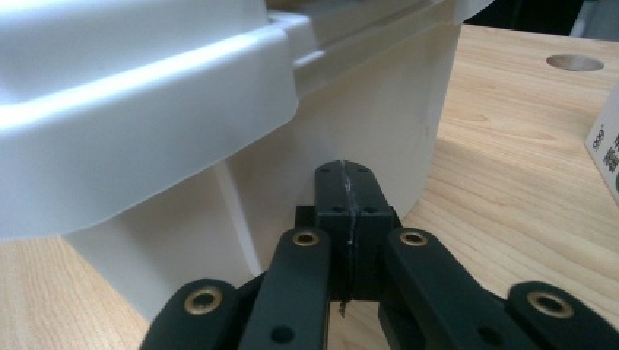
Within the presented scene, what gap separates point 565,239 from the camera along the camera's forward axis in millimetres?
173

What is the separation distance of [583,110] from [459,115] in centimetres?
10.2

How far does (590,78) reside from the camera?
31.1 centimetres

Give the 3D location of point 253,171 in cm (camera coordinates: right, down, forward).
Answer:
(-1.3, -0.1, 7.7)

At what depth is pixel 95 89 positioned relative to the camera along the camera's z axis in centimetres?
4.6

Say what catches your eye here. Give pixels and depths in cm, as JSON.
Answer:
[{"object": "box wall", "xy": [380, 110], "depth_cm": 11.5}]

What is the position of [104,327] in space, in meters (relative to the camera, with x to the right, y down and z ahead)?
(-0.103, 0.077, 0.159)

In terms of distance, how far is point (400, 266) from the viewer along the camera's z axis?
2.50 inches

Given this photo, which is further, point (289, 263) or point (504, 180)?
point (504, 180)

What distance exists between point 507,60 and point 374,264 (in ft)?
1.255

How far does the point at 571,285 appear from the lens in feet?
0.505

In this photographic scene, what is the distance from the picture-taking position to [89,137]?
0.045 metres

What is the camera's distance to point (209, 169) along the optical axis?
0.070 meters

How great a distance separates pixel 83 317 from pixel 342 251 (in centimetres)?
16.3

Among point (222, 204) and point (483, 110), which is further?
point (483, 110)

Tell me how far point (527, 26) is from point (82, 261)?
71.52 inches

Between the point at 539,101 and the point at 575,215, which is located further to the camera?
the point at 539,101

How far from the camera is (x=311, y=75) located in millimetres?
75
